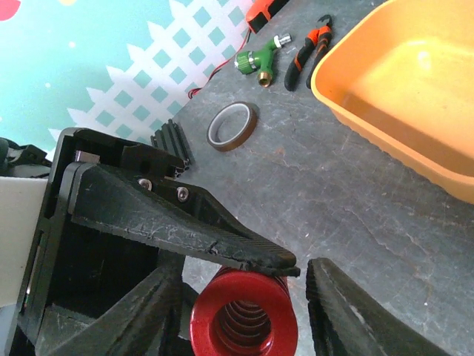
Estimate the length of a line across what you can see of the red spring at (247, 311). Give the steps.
True size ~ 3.0 cm
Opposite edges: (192, 311), (293, 311)
Size in pixels = 293 - 192 = 101 px
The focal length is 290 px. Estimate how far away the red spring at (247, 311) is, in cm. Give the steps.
Depth = focal length * true size / size in pixels = 290 * 3.0 / 101 = 8.6 cm
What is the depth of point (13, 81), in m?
0.52
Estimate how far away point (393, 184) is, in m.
0.29
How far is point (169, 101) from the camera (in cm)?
65.6
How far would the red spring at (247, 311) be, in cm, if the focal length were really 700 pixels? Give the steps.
Depth = focal length * true size / size in pixels = 700 * 3.0 / 101 = 20.8 cm
